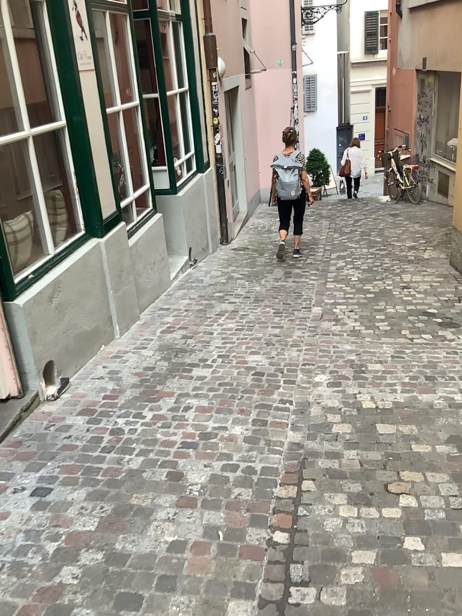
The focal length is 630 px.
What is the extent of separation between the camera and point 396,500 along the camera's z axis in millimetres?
2598

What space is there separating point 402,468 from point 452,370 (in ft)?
4.43

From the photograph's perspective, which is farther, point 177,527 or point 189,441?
point 189,441

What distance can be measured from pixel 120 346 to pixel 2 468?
5.66ft

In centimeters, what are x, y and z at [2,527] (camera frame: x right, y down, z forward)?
(-91, 87, 247)

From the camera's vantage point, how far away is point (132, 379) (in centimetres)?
398

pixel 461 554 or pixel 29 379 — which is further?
pixel 29 379

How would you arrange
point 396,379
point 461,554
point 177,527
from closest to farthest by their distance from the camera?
point 461,554
point 177,527
point 396,379

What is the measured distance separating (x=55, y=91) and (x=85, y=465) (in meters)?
2.49

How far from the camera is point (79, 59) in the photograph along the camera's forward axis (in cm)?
436

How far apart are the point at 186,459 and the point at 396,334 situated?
2288mm

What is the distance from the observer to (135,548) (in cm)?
235

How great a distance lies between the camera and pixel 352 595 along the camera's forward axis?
2074mm

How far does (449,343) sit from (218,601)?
2988 millimetres

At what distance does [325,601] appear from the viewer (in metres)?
2.05

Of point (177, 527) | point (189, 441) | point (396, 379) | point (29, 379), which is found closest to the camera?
point (177, 527)

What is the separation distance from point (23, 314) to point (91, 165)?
4.95 ft

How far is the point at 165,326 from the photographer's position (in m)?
4.99

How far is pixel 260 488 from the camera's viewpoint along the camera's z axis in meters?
2.75

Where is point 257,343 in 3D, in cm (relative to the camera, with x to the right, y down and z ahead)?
(19, 26, 459)

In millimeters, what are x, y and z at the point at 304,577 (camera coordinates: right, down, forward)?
(257, 940, 2171)

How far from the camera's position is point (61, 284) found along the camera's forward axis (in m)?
3.83
